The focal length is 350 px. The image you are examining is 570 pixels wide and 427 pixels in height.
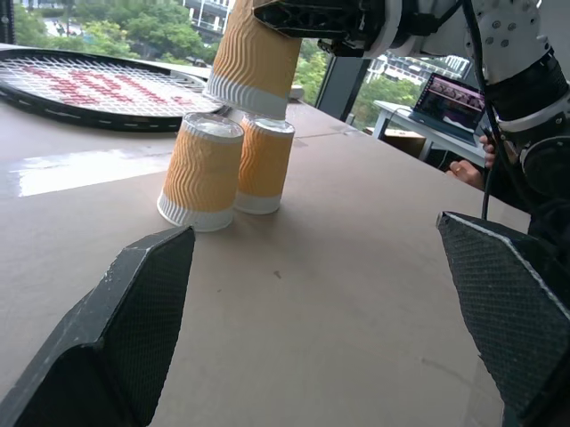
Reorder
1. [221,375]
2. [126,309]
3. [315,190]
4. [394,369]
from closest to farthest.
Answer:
[126,309] → [221,375] → [394,369] → [315,190]

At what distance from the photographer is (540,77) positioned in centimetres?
29.6

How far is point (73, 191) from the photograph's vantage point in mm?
280

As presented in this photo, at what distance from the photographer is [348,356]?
0.754 feet

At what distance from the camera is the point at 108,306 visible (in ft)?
0.20

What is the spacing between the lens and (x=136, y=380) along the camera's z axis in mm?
66

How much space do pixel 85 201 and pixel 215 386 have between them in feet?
0.60

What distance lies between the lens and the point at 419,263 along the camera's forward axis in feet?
1.19

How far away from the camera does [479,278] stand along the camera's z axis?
8.1 cm

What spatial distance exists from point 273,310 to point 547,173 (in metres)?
0.29

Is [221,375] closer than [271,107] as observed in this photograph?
Yes

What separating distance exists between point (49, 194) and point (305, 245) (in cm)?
21.5

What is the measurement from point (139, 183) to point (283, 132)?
13.9cm

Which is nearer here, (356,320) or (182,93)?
(356,320)

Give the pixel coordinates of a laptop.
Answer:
(454, 97)

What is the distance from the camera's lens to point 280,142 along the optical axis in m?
0.32

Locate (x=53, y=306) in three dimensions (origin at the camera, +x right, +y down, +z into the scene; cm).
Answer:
(-12.7, 5.0, 19.0)

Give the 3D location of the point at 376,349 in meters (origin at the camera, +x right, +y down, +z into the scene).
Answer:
(0.063, 0.093, 0.243)
